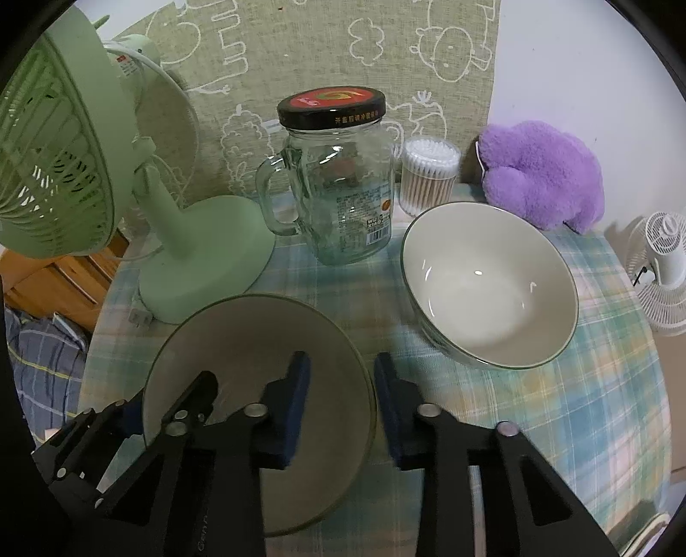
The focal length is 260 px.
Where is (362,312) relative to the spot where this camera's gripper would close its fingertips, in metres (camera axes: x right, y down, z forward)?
(0.016, -0.021, 0.078)

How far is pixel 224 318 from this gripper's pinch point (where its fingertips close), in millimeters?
73

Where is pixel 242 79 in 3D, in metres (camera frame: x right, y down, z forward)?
(-0.099, -0.216, 0.188)

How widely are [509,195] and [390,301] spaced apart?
0.179m

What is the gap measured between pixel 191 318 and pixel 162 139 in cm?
24.8

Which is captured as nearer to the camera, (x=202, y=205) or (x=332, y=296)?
(x=332, y=296)

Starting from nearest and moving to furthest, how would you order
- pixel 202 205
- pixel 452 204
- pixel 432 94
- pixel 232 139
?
pixel 452 204
pixel 432 94
pixel 232 139
pixel 202 205

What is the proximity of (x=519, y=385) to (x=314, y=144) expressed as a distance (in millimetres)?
224

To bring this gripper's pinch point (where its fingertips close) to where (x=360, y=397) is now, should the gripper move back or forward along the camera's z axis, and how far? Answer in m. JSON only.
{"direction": "back", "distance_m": 0.022}

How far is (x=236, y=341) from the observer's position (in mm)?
147

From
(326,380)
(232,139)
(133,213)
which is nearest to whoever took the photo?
(326,380)

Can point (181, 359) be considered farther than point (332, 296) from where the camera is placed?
No

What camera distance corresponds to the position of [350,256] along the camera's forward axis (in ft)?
0.737

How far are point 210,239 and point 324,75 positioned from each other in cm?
20.4

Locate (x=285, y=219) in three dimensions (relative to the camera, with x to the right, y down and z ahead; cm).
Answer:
(-6.0, -8.1, 27.6)

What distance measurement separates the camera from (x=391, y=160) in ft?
0.546

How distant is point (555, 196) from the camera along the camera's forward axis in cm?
20.7

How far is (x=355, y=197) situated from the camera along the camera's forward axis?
0.174 meters

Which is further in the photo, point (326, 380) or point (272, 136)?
point (272, 136)

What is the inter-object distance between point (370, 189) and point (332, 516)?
22.3 centimetres

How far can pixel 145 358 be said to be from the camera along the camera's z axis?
0.640 ft

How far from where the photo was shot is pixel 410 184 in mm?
236

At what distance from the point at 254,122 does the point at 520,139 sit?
29.4 cm

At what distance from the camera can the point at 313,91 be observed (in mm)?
150

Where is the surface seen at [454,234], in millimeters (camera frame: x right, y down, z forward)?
(81, -42, 173)

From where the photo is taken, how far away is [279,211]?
28.5 cm

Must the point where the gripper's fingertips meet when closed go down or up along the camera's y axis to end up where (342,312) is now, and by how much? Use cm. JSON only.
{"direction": "up", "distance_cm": 2.2}
